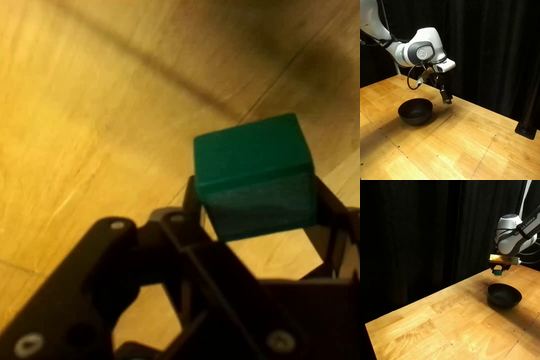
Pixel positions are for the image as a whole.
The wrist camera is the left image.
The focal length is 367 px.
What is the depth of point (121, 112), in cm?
24.0
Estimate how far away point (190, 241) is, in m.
0.110
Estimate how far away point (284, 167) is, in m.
0.136
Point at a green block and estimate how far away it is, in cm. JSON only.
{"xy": [253, 154], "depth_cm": 14.4}
